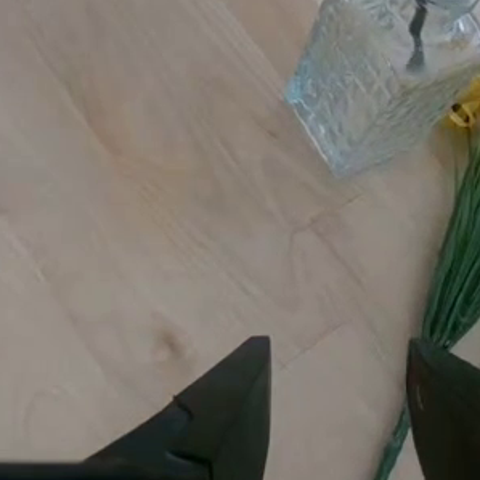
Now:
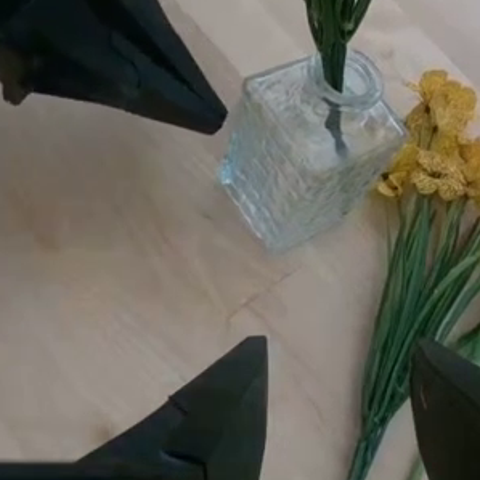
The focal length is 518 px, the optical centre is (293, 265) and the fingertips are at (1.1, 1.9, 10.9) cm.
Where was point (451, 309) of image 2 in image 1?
out of view
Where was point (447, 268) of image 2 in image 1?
out of view
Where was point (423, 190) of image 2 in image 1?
out of view
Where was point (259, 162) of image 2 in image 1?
[336, 75]
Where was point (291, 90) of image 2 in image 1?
out of view
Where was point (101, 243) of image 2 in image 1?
[166, 151]
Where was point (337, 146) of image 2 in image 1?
[419, 60]
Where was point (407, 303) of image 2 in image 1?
[474, 234]
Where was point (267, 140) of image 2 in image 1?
[349, 48]
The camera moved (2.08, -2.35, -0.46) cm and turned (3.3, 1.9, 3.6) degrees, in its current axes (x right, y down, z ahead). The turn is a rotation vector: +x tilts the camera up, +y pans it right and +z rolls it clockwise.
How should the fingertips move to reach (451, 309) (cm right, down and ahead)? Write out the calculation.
Same point in image 1: out of view, so can't triangulate
Depth by eye: about 26.7 cm
Right of the camera = (x - centre x) * depth / focal length = (451 - 293) * 26.7 / 518 = 8.1 cm
Down from the camera = (y - centre y) * depth / focal length = (309 - 265) * 26.7 / 518 = 2.3 cm
From the fingertips = (right, down, depth) - fingertips = (8.1, 2.3, 26.7) - (1.1, 1.9, 10.9) = (7.0, 0.4, 15.8) cm
Is that point where the fingertips would close? no
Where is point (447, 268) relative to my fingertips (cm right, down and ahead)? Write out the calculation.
Same point in image 1: out of view, so can't triangulate
Depth by eye: about 27.8 cm
Right of the camera = (x - centre x) * depth / focal length = (447 - 293) * 27.8 / 518 = 8.3 cm
Down from the camera = (y - centre y) * depth / focal length = (268 - 265) * 27.8 / 518 = 0.2 cm
From the fingertips = (right, down, depth) - fingertips = (8.3, 0.2, 27.8) - (1.1, 1.9, 10.9) = (7.2, -1.7, 16.9) cm
Is that point where the fingertips would close? no
